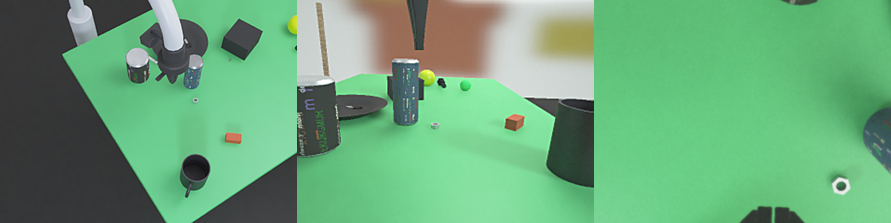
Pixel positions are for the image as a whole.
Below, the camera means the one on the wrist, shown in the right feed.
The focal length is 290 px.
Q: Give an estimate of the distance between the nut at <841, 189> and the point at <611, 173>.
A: 9.5 inches
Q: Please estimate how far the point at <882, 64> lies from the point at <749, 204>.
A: 7.6 inches
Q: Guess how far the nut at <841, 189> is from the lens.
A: 11.3 inches
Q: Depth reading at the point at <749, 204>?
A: 12.1 inches
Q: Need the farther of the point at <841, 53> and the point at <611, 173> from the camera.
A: The point at <611, 173>
